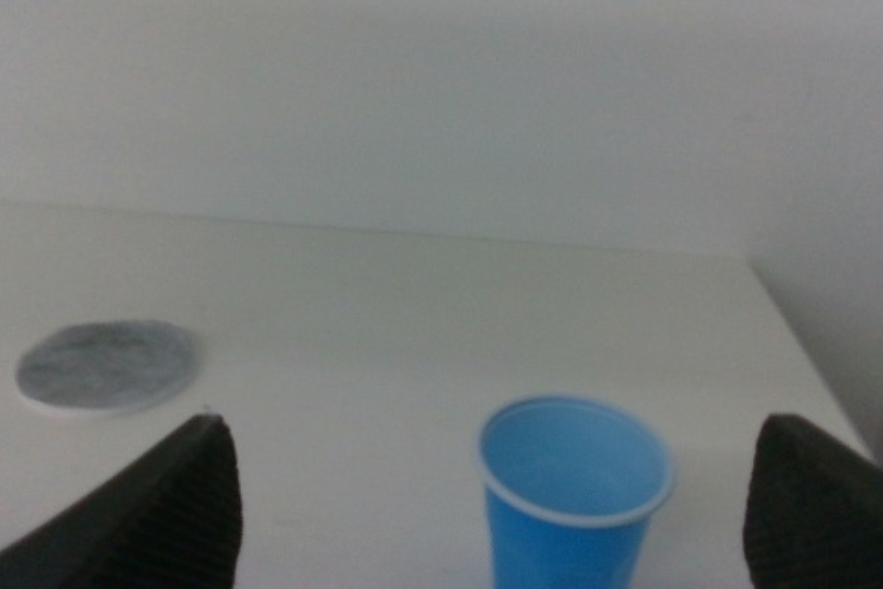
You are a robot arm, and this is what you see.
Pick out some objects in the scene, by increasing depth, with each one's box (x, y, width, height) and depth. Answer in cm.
- blue plastic cup: [478, 395, 196, 194]; 33.0 cm
- gray round coaster: [17, 320, 181, 91]; 46.1 cm

